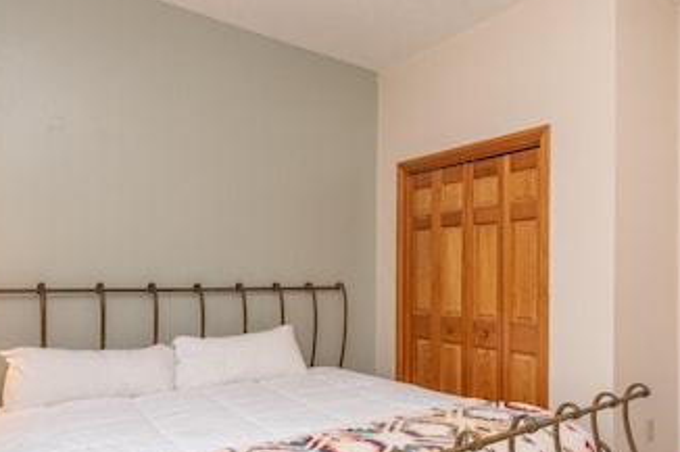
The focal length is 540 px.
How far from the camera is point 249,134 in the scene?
3697mm

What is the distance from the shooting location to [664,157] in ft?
9.57

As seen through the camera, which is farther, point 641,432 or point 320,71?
point 320,71

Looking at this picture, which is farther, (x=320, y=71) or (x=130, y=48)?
(x=320, y=71)

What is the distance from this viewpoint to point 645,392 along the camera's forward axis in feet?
6.17

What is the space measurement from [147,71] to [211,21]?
0.55 metres

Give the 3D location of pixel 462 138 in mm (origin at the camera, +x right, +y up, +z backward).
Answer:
(818, 562, -3553)

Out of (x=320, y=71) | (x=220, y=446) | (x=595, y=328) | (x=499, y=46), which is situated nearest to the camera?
(x=220, y=446)

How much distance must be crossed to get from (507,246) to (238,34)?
2.18 meters

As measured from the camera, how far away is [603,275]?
262cm

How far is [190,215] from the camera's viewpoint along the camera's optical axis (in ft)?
11.3

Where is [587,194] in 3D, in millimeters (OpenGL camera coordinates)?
(1308, 162, -2746)

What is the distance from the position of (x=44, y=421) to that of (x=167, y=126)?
5.89 feet

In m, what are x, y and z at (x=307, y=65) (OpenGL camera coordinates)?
(-0.19, 1.11, -4.01)

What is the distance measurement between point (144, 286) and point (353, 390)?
138cm

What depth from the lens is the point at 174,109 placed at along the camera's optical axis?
11.3 feet

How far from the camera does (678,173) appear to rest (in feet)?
9.86

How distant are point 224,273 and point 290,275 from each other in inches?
18.6

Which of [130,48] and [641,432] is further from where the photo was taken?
[130,48]

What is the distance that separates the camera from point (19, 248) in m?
2.97

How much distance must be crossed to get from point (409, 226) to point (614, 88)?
1.74 meters

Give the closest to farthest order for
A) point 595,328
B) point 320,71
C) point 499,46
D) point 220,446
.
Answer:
point 220,446, point 595,328, point 499,46, point 320,71

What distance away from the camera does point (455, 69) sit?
144 inches
